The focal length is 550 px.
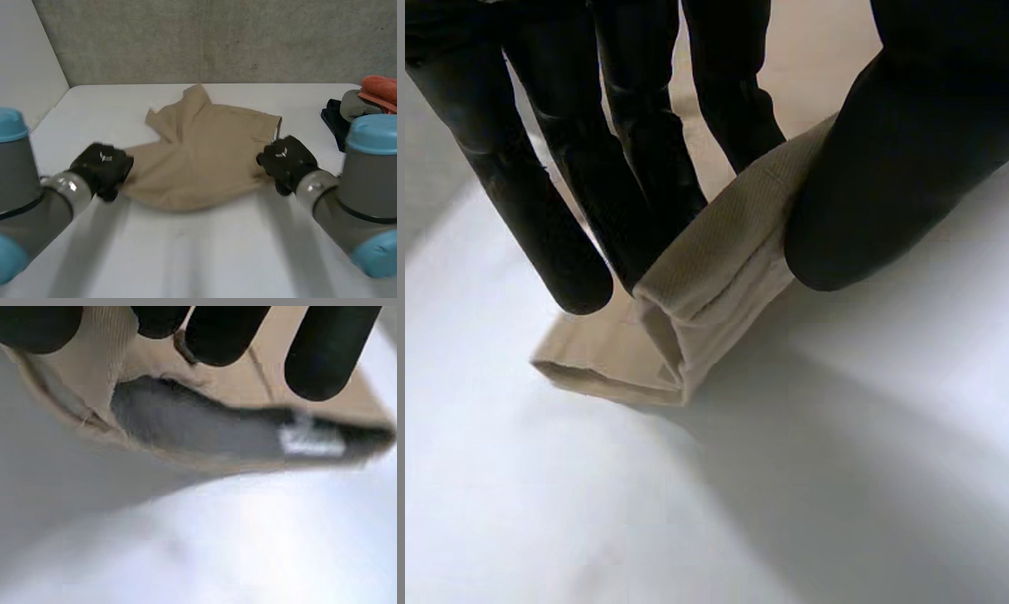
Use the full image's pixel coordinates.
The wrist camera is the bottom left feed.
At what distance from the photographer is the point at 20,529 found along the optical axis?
0.651ft

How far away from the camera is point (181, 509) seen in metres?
0.259

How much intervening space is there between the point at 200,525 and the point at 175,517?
0.60 inches

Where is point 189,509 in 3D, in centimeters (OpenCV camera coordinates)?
(-0.5, 2.5, 26.3)

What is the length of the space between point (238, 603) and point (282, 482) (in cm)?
9.5

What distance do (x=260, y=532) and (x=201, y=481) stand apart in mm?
42

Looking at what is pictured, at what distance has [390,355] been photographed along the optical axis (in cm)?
62.8

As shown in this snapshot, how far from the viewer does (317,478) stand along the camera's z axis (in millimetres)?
367

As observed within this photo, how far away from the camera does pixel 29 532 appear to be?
0.658 ft

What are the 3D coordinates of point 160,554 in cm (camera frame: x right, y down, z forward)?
(-1.7, 4.2, 23.9)

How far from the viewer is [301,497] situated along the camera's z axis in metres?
0.340

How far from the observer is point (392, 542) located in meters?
0.394

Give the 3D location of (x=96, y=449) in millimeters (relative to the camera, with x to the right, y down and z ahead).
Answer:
(-45, -3, 241)

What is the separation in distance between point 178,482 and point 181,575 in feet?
0.147

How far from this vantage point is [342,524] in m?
0.358

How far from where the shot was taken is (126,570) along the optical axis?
8.81 inches
